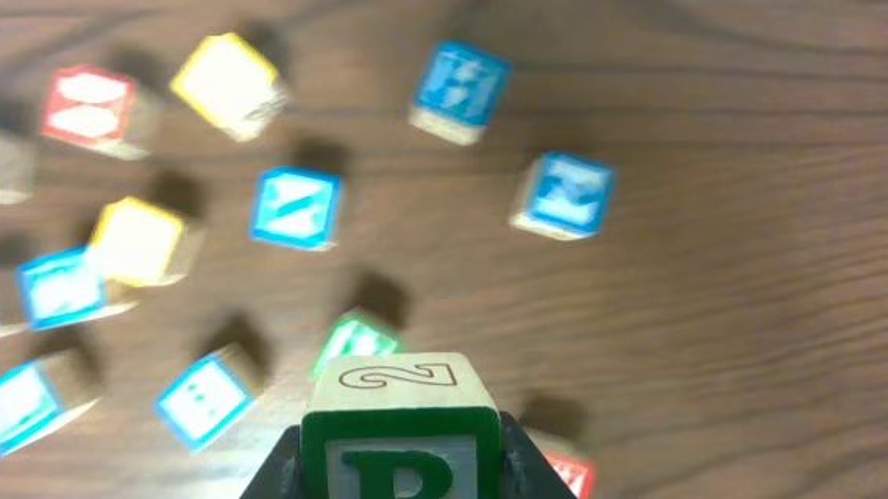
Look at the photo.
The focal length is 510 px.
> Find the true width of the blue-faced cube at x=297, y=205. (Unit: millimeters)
about 35 mm
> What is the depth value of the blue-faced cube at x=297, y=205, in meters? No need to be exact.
about 0.22 m
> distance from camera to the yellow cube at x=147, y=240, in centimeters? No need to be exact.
about 22 cm
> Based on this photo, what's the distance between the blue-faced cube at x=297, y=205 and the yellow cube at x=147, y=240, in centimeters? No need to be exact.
about 7 cm
